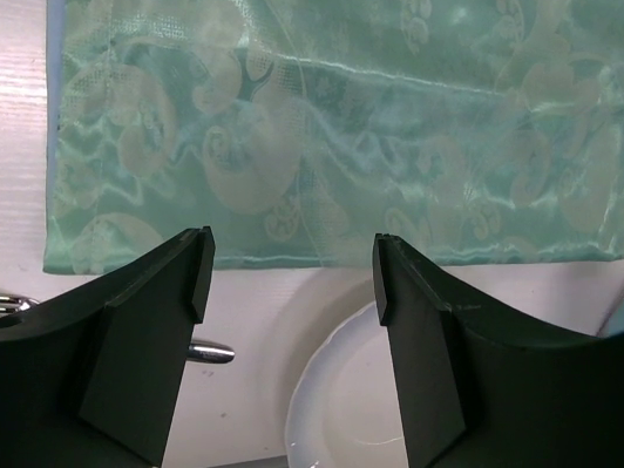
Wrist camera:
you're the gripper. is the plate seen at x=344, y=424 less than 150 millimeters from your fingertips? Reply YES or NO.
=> NO
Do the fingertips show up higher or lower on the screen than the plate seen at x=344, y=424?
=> higher
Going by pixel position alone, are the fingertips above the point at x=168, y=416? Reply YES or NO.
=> YES
